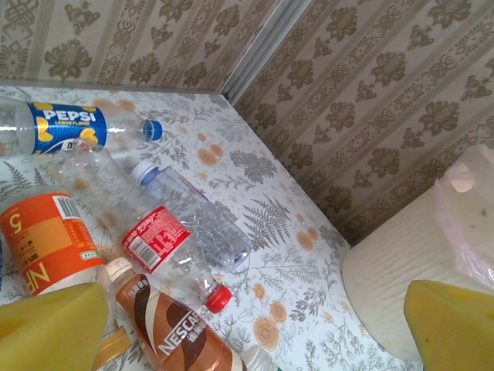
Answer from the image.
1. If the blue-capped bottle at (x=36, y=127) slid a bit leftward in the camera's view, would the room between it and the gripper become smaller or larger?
Larger
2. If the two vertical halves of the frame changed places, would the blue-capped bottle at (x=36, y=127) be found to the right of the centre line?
Yes
